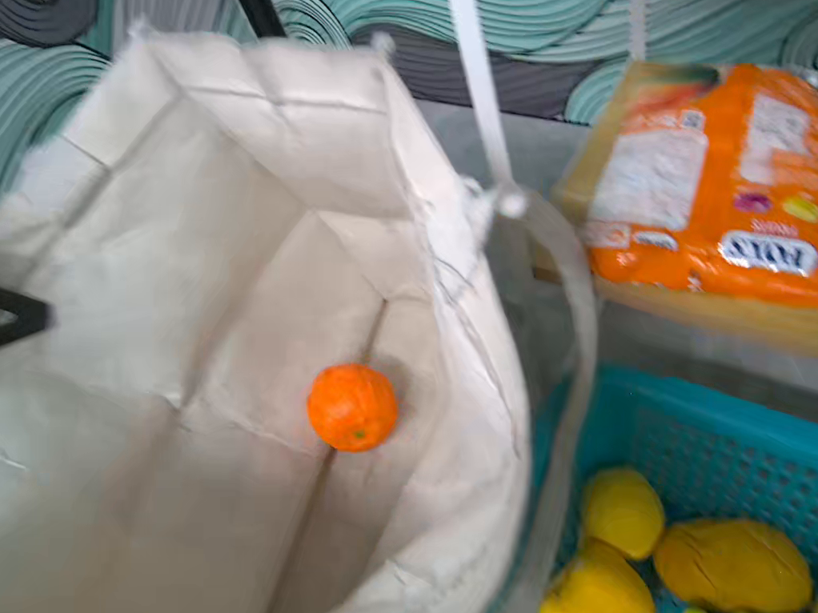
Q: Is a small cleared corner of the counter enough for the orange packet located at (712, 213) if it's enough for the round orange toy fruit located at (350, 406)?
A: No.
Q: Wedging a spacer between the round orange toy fruit located at (350, 406) and the orange packet located at (712, 213), should it be placed just left or right of the round orange toy fruit located at (350, 406) in the image?
A: Right.
Q: If the arm swaps the places of the orange packet located at (712, 213) and the round orange toy fruit located at (350, 406), which way does the orange packet located at (712, 213) travel in the image, left or right?
A: Left.
Q: Would the round orange toy fruit located at (350, 406) need a longer hook than the orange packet located at (712, 213) to pull it in to the camera?
A: Yes.
Q: If a point cloud filter discards everything nearer than a cutoff distance, which of the round orange toy fruit located at (350, 406) or the orange packet located at (712, 213) could survive while the other is cut?
A: The round orange toy fruit.
Q: Which of the round orange toy fruit located at (350, 406) or the orange packet located at (712, 213) would leave less free room in a box after being packed?
A: The orange packet.
